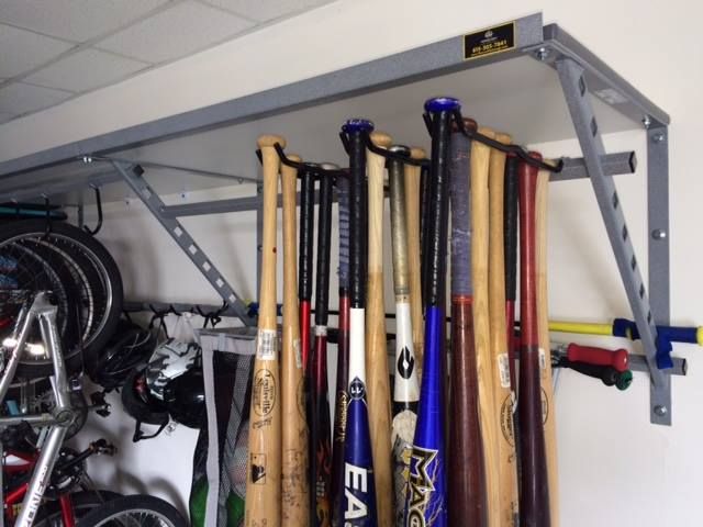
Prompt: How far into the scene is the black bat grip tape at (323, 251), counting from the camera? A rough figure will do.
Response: 1.4 meters.

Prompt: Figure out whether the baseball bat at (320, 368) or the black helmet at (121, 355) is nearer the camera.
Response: The baseball bat.

